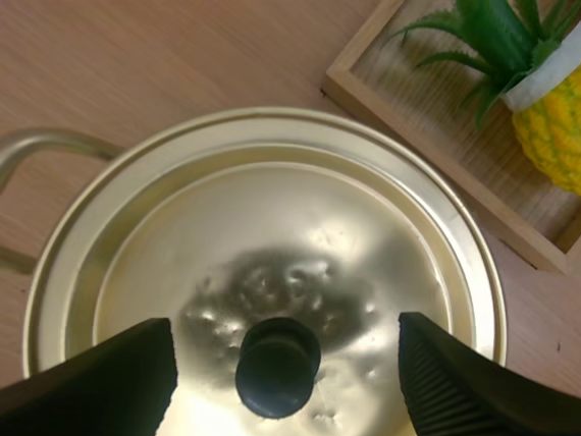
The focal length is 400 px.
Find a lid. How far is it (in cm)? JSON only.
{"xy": [254, 234], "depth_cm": 14.0}
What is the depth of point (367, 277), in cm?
14.5
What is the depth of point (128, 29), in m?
0.196
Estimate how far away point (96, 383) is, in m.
0.080
